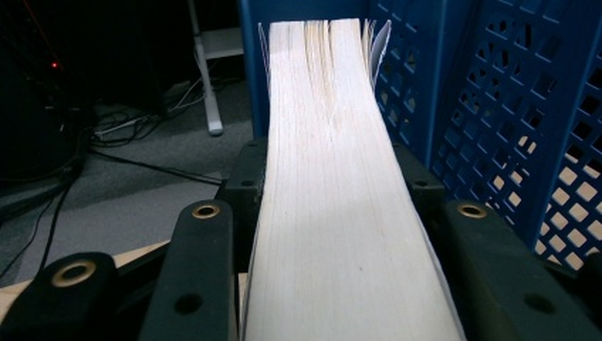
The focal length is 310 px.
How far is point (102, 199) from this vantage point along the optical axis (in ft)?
4.20

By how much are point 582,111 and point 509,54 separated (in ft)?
0.31

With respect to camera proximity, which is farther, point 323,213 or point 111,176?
point 111,176

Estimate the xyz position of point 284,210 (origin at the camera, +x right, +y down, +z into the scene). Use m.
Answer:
(-0.004, 0.010, 0.079)

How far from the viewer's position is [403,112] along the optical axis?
6.76 inches

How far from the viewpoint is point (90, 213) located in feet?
4.01

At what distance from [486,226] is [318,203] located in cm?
3.9

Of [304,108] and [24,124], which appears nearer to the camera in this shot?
[304,108]

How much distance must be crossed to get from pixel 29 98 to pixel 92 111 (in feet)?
1.78

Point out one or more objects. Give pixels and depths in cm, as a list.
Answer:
- thick book [334, 176]: 8.7 cm

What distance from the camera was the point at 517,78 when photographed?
0.634ft

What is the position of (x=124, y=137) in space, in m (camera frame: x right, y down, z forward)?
(-0.926, -0.177, 1.605)

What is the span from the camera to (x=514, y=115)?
197mm

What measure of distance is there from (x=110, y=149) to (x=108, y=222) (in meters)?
0.49

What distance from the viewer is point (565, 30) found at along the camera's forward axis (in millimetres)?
161

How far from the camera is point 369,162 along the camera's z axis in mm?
89

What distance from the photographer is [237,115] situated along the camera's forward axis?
1.74 metres

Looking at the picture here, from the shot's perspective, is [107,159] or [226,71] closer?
[107,159]
